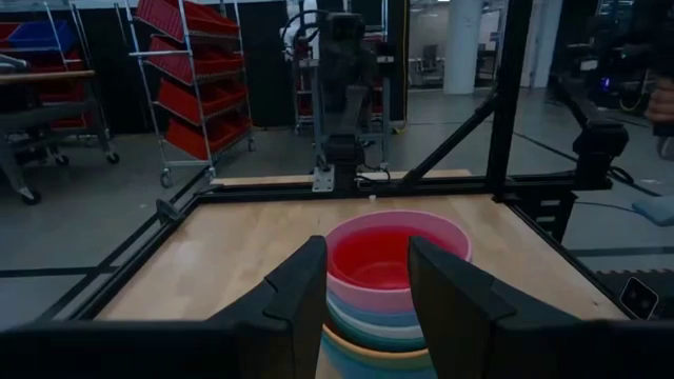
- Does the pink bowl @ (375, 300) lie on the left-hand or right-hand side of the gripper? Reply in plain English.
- Compared with the jaws, the pink bowl @ (375, 300) is off to the right.
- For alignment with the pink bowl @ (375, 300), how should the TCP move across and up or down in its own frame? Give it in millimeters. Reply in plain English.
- To center the pink bowl @ (375, 300) on the tool axis, the gripper moves 19 millimeters right and 126 millimeters down.
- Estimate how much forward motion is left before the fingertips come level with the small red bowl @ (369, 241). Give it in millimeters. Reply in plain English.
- The gripper's remaining advance to be level with the small red bowl @ (369, 241) is 263 millimeters.
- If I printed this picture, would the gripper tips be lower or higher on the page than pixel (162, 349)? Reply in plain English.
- In the picture, the gripper tips appear higher than pixel (162, 349).
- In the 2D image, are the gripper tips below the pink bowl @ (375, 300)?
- No.
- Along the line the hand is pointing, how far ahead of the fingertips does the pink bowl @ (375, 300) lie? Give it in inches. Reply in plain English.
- The gripper's remaining advance to be level with the pink bowl @ (375, 300) is 5.5 inches.
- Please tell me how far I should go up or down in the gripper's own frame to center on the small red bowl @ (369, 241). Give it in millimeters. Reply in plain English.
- For the arm to point straight at the small red bowl @ (369, 241), its up/down shift in the gripper's frame is 136 millimeters down.
